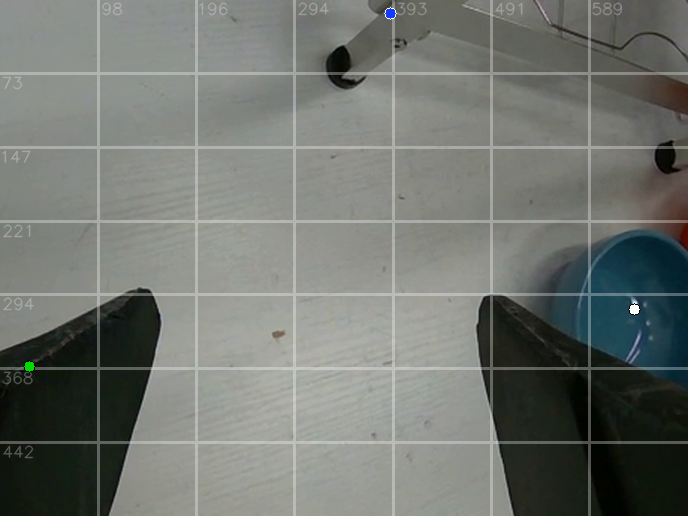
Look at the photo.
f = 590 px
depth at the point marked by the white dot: 39.8 cm
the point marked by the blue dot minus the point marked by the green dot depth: 17.1 cm
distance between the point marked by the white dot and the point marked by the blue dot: 26.4 cm
